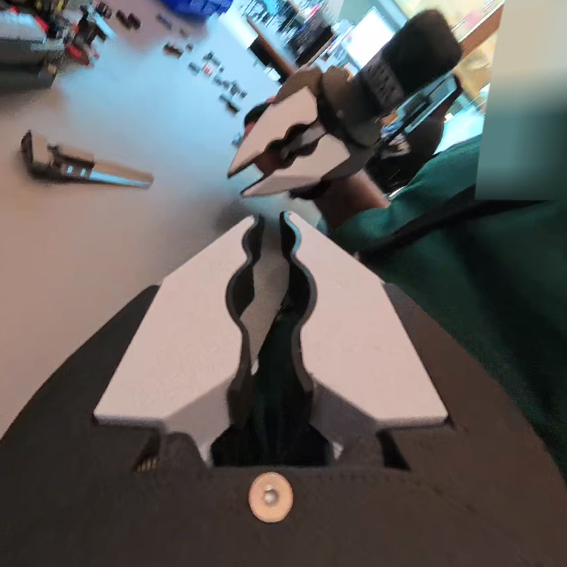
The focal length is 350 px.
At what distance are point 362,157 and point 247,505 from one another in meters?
0.284

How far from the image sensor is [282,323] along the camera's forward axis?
0.271 metres

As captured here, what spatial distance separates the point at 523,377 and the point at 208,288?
0.193 meters

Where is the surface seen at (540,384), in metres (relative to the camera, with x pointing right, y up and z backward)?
(0.135, -0.052, -0.197)

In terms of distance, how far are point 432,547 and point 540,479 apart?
0.078ft

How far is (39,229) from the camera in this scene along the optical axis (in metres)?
0.172

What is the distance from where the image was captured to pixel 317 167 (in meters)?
0.260

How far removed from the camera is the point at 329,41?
1.728 meters

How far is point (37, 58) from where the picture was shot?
19.8 centimetres

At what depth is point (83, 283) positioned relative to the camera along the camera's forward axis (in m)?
0.175

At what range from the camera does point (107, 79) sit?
28.9 cm

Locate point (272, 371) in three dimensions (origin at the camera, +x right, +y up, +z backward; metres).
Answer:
(-0.008, -0.056, -0.239)

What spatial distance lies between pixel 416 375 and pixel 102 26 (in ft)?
1.115

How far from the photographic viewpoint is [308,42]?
1846 millimetres

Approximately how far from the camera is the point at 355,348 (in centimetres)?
7.9

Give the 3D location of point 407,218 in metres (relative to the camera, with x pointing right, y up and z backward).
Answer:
(0.114, 0.062, -0.327)

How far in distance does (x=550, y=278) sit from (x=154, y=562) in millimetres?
242
